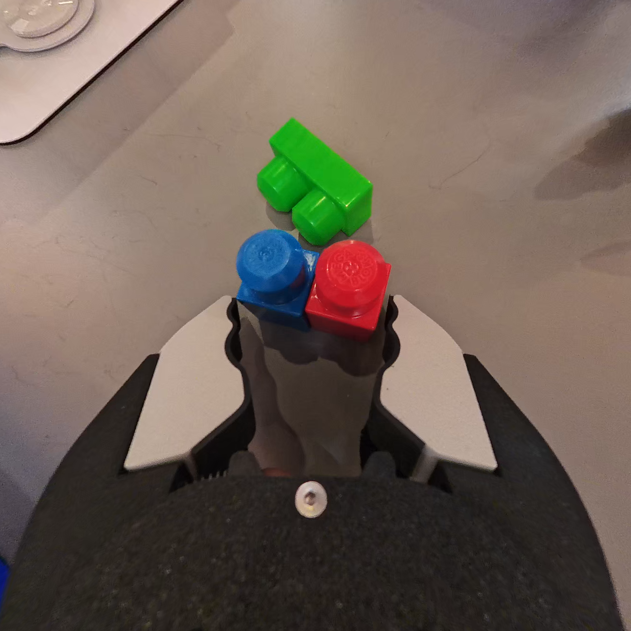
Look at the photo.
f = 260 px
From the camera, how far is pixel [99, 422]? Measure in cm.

Its depth is about 6.7 centimetres.

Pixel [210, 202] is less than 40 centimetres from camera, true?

yes

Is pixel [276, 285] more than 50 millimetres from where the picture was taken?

yes

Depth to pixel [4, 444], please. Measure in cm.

I'd estimate 14.7 centimetres.

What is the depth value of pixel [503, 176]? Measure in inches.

I'd say 6.5 inches.

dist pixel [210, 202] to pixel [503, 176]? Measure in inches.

approx 7.4 inches

